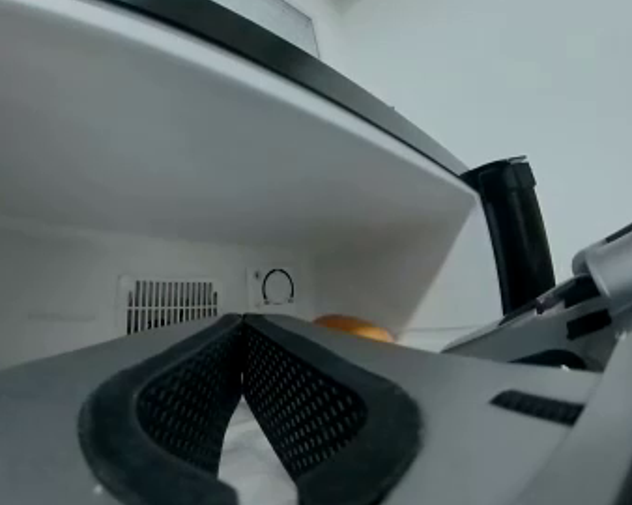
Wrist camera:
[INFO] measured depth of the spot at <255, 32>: 7cm
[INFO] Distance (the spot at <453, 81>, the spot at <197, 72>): 122cm
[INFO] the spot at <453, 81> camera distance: 95cm
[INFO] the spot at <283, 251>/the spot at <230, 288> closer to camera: the spot at <230, 288>
